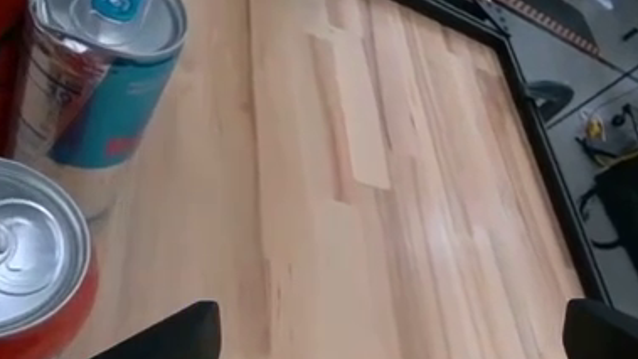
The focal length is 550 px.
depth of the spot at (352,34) 61.7 cm
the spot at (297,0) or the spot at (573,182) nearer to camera The spot at (297,0)
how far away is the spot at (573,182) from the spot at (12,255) 262.5 cm
